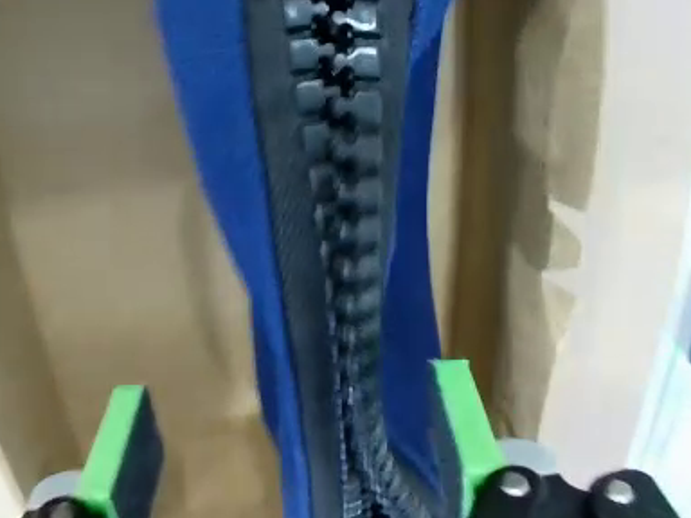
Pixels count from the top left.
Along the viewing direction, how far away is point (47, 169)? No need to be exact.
approximately 22cm
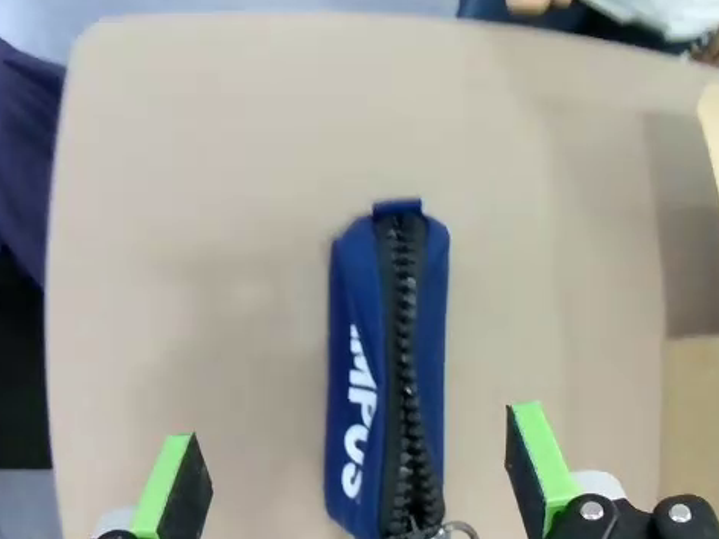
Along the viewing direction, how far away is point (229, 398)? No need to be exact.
approximately 36cm
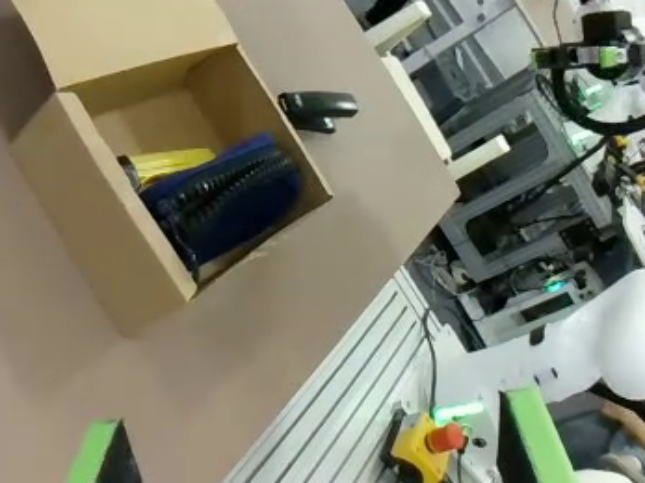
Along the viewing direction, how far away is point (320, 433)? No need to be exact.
approximately 82cm
